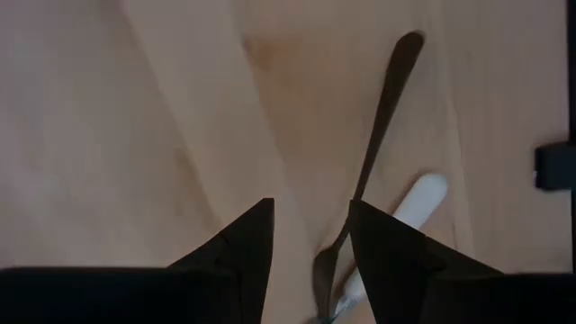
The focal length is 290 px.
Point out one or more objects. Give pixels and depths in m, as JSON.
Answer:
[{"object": "black fork", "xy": [373, 143], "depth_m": 0.157}]

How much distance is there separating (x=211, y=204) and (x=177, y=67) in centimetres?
7.4

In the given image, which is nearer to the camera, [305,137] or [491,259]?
[305,137]

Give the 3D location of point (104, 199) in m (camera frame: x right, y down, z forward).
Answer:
(-0.102, 0.019, 0.160)

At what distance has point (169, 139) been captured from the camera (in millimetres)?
152

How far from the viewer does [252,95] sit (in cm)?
14.7

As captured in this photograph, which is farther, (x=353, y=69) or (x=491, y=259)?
(x=491, y=259)

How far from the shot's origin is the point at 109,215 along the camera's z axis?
6.42 inches

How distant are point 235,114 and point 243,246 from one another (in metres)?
0.094

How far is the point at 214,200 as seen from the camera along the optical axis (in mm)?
163

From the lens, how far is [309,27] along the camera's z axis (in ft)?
0.456

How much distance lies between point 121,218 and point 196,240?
44 millimetres

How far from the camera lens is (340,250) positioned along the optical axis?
176 mm

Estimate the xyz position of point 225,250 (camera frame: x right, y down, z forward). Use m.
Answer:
(-0.015, 0.019, 0.066)

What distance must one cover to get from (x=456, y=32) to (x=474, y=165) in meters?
0.072

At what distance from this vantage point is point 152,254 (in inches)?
6.74

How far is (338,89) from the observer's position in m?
0.148

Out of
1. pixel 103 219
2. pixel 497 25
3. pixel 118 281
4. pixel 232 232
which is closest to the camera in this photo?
pixel 118 281
